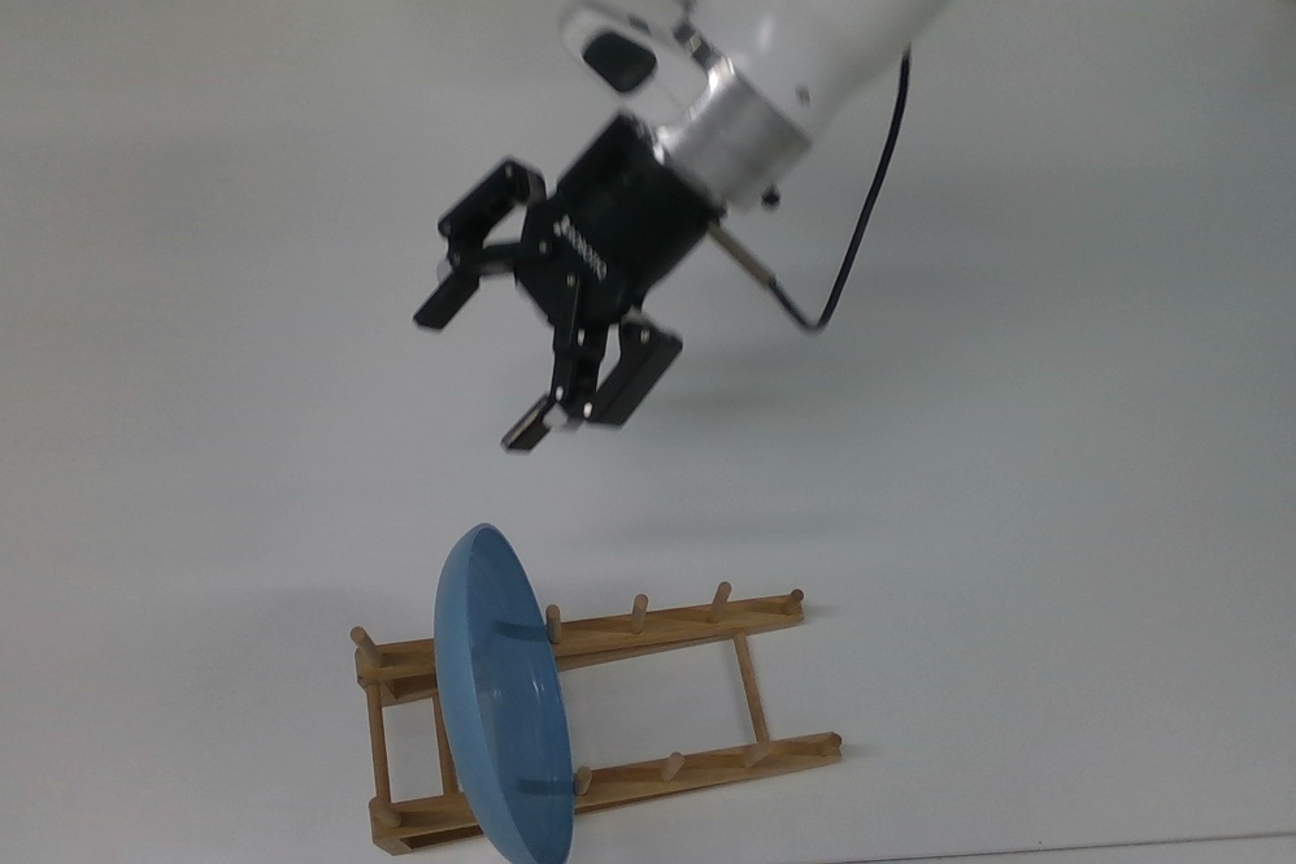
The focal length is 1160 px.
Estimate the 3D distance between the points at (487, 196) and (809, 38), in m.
0.191
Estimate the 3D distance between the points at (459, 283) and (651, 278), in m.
0.115
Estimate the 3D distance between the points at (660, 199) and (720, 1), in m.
0.091
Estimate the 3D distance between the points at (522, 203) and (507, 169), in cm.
2.0
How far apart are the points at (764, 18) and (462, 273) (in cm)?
21.0
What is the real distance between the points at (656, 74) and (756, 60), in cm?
4.4
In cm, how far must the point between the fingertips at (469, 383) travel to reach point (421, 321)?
4.4
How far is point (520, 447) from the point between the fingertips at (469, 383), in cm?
5.2
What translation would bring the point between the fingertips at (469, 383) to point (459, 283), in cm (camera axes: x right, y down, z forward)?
-0.6, -5.4, 0.1
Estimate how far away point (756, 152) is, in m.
0.528
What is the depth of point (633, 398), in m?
0.578
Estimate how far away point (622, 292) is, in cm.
56.5
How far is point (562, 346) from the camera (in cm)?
57.2
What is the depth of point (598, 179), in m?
0.546
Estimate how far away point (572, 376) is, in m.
0.575
